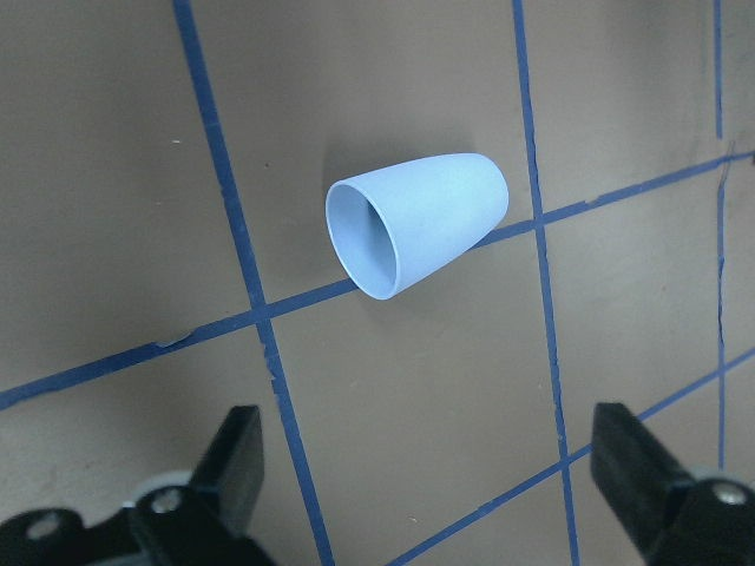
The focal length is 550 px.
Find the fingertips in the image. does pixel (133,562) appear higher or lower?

lower

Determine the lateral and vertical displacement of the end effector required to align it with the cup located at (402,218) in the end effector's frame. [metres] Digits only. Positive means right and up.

(-0.006, 0.042)

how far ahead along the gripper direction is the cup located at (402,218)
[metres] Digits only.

0.159

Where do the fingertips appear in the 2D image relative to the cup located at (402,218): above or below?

below

